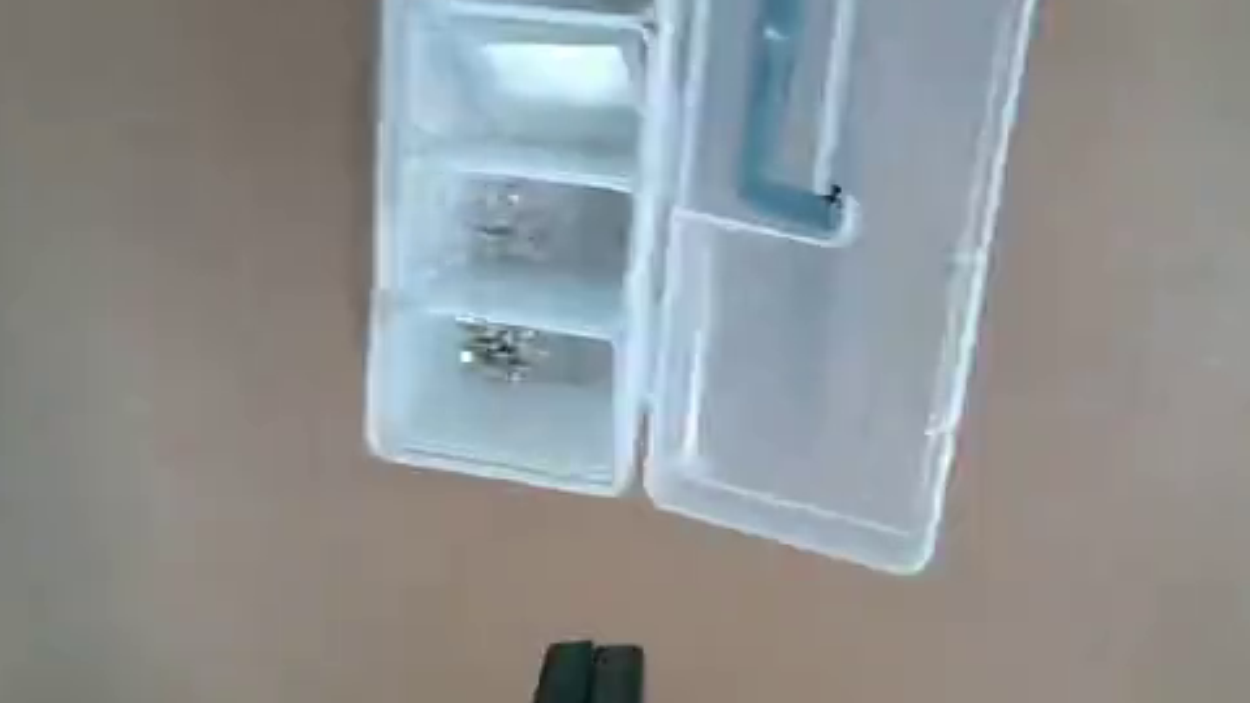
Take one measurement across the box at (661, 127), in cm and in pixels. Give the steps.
Real size: about 22.0 cm
Endpoints: (378, 118), (1005, 139)
Apparent size = sqrt((1005 - 378)^2 + (139 - 118)^2) = 627 px
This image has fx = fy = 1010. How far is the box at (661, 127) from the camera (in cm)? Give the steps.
Depth = focal length * real size / apparent size = 1010 * 22.0 / 627 = 35.4 cm
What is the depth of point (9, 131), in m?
0.51
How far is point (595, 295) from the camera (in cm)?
40.0
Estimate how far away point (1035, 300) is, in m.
0.44
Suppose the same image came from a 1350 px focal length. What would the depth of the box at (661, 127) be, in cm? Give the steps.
Depth = focal length * real size / apparent size = 1350 * 22.0 / 627 = 47.4 cm
